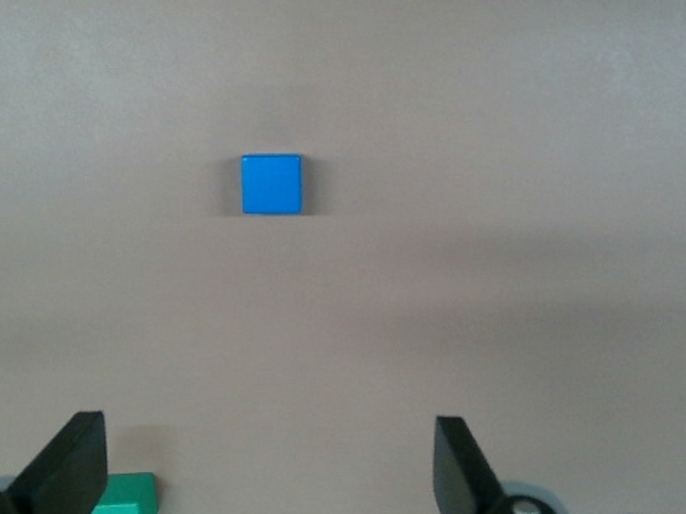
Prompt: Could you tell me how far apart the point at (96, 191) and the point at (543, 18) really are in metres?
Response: around 0.441m

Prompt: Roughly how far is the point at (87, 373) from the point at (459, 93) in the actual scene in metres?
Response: around 0.452m

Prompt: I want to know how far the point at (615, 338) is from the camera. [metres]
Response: around 0.573m

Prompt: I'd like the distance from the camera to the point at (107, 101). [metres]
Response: around 0.493m

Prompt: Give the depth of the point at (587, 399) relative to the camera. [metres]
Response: around 0.586m

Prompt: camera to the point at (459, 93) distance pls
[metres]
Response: around 0.510m

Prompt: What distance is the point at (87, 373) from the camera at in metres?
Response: around 0.551m

